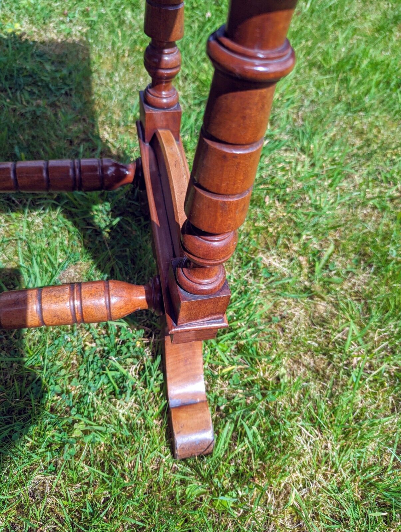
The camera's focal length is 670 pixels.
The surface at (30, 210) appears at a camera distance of 103 centimetres.
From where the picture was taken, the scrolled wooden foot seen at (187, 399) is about 84 centimetres away.
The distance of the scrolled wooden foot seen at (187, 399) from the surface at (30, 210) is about 40 centimetres.
